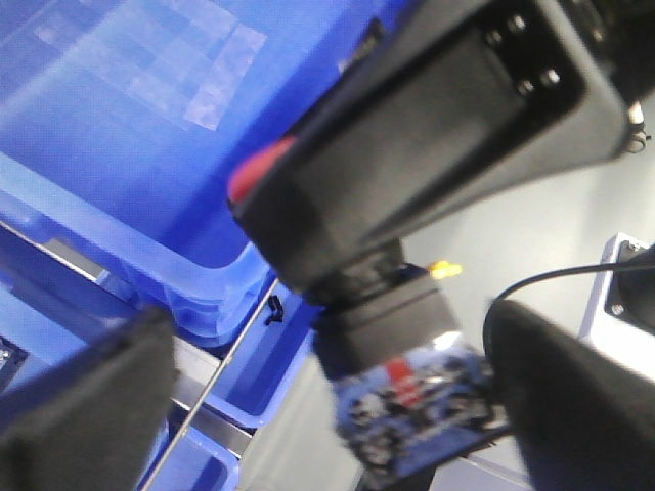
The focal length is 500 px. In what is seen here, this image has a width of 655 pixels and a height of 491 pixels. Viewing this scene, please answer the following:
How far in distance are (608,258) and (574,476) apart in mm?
405

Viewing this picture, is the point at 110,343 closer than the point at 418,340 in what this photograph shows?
Yes

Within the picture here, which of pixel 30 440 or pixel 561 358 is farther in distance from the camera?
pixel 561 358

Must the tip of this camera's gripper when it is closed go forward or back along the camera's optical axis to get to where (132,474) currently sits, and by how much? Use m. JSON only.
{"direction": "back", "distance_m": 0.021}

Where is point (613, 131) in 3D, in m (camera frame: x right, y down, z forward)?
(0.062, -0.020, 0.111)

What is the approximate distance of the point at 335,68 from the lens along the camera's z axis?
20.20 inches

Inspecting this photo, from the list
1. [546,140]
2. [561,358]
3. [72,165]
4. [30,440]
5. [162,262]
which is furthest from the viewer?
[72,165]

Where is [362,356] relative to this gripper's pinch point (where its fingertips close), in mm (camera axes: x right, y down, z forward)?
(9, -1, 6)

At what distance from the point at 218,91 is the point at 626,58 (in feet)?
1.324

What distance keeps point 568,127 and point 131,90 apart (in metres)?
0.422

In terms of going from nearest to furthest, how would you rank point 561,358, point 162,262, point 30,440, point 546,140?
point 30,440
point 561,358
point 546,140
point 162,262

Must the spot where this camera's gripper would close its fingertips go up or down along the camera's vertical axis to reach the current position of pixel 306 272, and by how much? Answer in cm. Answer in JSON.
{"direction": "up", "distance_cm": 2.1}

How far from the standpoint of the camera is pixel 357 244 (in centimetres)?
11.9

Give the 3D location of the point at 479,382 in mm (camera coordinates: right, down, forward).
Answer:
(36, 38, 121)

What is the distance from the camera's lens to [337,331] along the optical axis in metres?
0.125

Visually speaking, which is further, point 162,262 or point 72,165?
point 72,165

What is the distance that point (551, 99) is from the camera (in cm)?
10.9

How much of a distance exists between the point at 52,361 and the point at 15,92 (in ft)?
1.011

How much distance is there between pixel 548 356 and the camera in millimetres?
90

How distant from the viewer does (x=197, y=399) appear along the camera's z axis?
1.123 feet

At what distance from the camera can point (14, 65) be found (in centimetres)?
43.7

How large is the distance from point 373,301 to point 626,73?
7.9 cm

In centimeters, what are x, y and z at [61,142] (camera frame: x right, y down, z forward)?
(-21.9, -6.7, 41.9)

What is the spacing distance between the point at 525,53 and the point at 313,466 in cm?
116.6

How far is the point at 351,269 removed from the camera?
12.1cm

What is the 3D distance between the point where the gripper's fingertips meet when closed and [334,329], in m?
0.012

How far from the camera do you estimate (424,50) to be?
108 millimetres
